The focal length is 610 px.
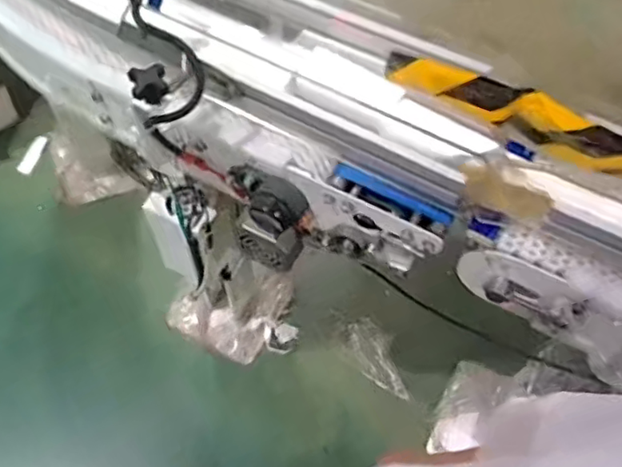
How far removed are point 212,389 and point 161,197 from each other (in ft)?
2.163

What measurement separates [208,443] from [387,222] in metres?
0.929

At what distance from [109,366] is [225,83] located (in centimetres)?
101.4

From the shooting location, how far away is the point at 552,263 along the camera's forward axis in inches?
27.61

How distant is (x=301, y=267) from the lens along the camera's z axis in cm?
156.7

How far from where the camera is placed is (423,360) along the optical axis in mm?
1503

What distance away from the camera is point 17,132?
175.3 cm

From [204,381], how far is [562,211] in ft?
3.432

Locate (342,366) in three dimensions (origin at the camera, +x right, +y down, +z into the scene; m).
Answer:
(0.078, 0.328, 1.501)

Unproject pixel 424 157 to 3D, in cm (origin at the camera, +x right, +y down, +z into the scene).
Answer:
(12.2, -8.2, 65.2)

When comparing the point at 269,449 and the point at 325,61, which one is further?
the point at 269,449

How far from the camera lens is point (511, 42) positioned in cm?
267.4

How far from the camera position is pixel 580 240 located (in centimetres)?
66.6

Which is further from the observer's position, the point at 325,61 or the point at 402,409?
the point at 402,409

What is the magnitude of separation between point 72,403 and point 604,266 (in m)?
1.247

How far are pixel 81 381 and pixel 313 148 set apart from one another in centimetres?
103.5

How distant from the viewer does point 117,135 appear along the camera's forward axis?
0.860m

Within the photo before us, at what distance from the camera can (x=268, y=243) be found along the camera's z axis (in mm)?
840

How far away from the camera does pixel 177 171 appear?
86.5 cm

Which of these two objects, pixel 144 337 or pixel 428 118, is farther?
pixel 144 337

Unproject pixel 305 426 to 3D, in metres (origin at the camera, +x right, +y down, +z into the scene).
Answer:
(-0.012, 0.455, 1.437)
